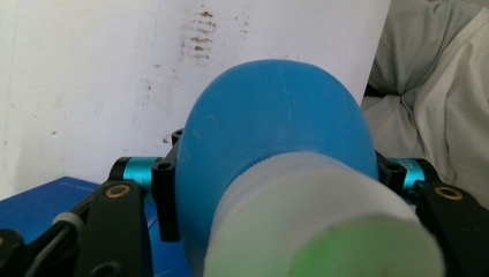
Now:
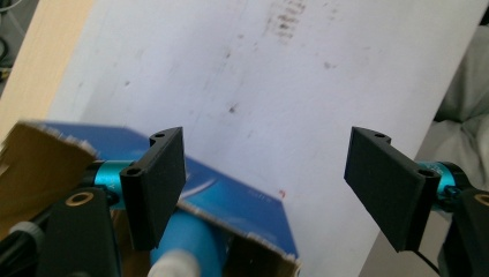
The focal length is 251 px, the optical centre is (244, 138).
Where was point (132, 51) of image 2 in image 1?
[50, 99]
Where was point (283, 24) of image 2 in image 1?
[197, 46]
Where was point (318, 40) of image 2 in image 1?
[236, 56]
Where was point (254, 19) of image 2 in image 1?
[167, 45]
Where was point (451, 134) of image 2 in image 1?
[392, 110]
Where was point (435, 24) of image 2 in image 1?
[347, 21]
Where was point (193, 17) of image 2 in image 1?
[104, 54]
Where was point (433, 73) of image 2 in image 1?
[352, 70]
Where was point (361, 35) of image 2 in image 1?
[277, 43]
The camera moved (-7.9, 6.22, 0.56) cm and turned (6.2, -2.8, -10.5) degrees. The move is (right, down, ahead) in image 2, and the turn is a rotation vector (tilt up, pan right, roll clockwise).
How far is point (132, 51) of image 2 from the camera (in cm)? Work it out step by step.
In image 1: (50, 99)
Lens distortion: small
Corrected for the turn = (50, 99) rotated by (-6.2, 2.8, 10.5) degrees = (79, 95)
Shift in x = 79 - 132 = -53 px
Pixels from centre = 79 - 244 = -165 px
Depth = (focal length × move right - pixels from centre × move ahead) / shift = (251 × (-7.9) - (-165) × 0.56) / (-53) = (-1982.9 - (-92.4)) / (-53) = -1890.5 / (-53) = 35.7 cm
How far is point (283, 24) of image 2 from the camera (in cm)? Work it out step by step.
In image 1: (197, 46)
Lens distortion: small
Corrected for the turn = (197, 46) rotated by (-6.2, 2.8, 10.5) degrees = (225, 71)
Shift in x = 225 - 283 = -58 px
Pixels from centre = 225 - 244 = -19 px
Depth = (focal length × move right - pixels from centre × move ahead) / shift = (251 × (-7.9) - (-19) × 0.56) / (-58) = (-1982.9 - (-10.64)) / (-58) = -1972.26 / (-58) = 34.0 cm
